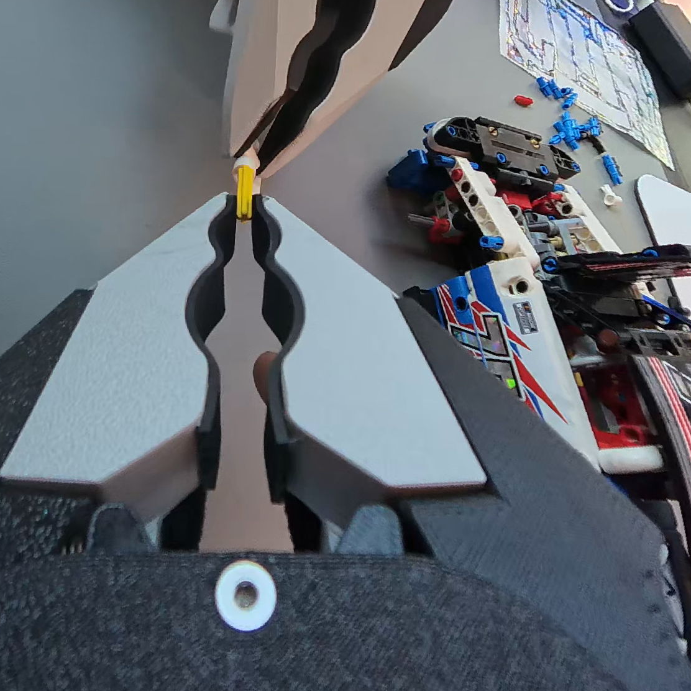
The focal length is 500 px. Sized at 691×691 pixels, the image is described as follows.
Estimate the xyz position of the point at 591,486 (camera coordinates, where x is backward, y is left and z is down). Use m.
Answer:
(-0.076, -0.029, 0.016)

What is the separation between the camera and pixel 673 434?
192 mm

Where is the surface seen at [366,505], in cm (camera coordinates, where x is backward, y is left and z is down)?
(-7.3, -0.1, 1.9)

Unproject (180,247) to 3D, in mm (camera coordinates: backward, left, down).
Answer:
(-101, 36, -22)

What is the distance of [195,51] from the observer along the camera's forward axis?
0.658 feet

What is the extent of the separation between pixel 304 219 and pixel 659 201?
1.083 feet

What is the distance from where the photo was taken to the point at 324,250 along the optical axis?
10.7 cm

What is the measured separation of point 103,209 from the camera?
0.528 feet

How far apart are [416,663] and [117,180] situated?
0.558 feet

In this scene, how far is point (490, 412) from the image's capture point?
0.082 metres

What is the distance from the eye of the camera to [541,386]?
0.209 m

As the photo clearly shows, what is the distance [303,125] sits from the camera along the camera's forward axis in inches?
6.24

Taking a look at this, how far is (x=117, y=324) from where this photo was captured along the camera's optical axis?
0.270 ft

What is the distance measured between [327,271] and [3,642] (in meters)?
0.074

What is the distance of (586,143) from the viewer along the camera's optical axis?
0.394 m

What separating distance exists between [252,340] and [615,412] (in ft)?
0.458
